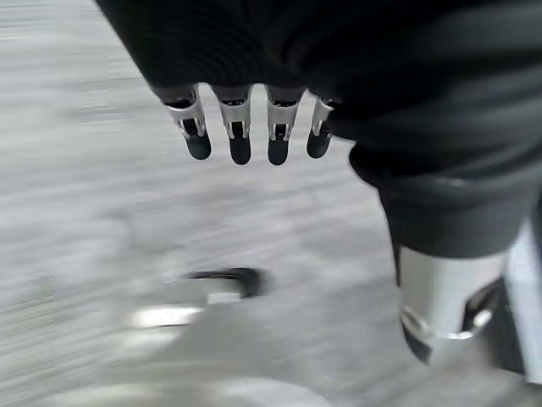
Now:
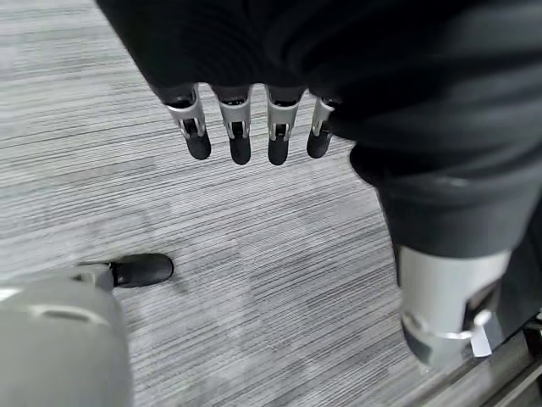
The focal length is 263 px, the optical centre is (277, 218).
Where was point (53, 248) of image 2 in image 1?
[182, 258]
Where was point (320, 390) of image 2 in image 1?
out of view
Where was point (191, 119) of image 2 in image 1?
on the gripper
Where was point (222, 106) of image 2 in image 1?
on the gripper
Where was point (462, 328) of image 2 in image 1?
on the gripper
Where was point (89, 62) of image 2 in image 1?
hidden
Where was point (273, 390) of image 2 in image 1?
out of view
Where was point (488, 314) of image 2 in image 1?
on the gripper
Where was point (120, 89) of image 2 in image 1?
hidden
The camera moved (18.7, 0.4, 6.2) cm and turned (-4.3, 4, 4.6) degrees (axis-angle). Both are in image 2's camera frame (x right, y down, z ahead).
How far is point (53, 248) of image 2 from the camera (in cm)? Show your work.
Same point in image 1: (182, 258)
Lens distortion: small
Without the rotation = (182, 258) rotated by (4.3, -4, -4.6) degrees = (165, 247)
Parallax in x = 165 - 53 = 112 px
Pixels from centre = 165 - 277 = -112 px
Depth = (focal length · move right - pixels from centre · move ahead) / parallax = (263 · 18.7 - (-112) · 6.2) / 112 = (4918.1 - (-694.4)) / 112 = 5612.5 / 112 = 50.1 cm
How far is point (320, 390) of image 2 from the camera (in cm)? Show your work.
Same point in image 1: out of view, so can't triangulate
Depth by eye ≈ 64.4 cm
